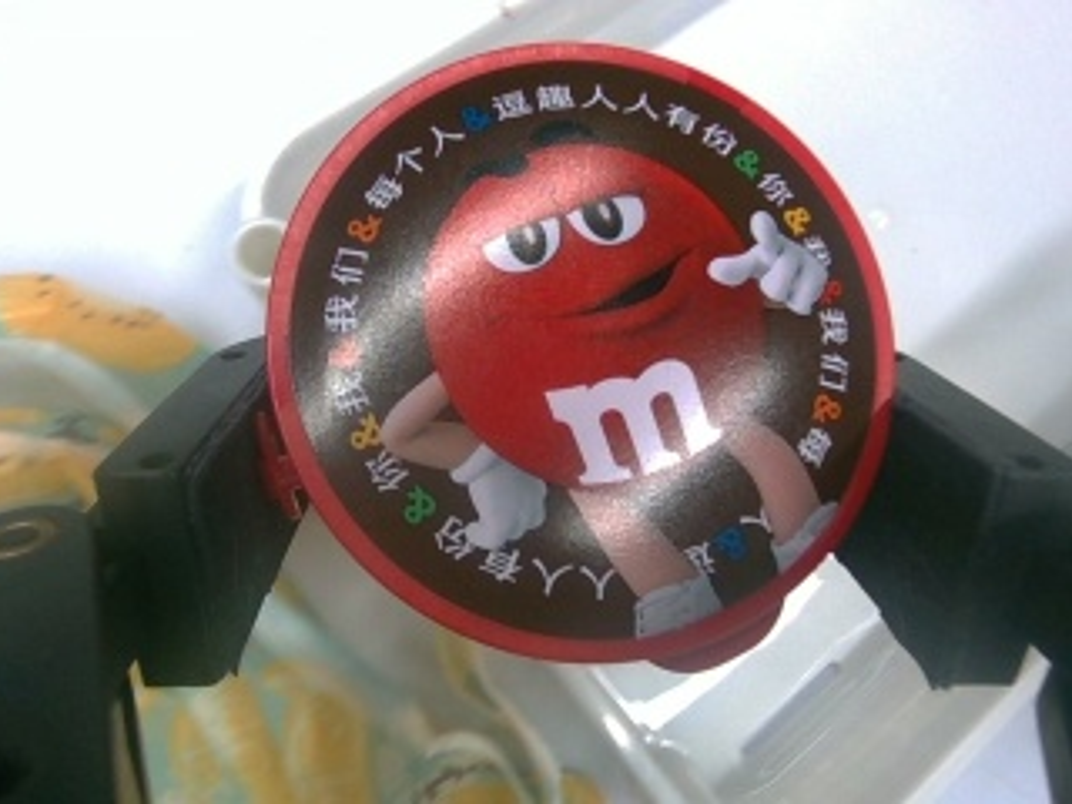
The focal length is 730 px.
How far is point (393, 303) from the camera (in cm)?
6.8
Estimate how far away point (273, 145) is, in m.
0.210
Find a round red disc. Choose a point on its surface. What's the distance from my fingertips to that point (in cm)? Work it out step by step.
Where the fingertips would meet: pixel (567, 415), depth ≈ 11.2 cm
Round red disc: pixel (577, 360), depth ≈ 6.8 cm
Forward = object depth - fingertip depth = 6.8 - 11.2 = -4.4 cm
Right of the fingertips ≈ -0.3 cm
Down from the fingertips ≈ -0.6 cm
Straight-line distance = √(forward² + right² + down²) = √((-4.4)² + (-0.3)² + (-0.6)²) = 4.5 cm
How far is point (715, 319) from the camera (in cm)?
7.1
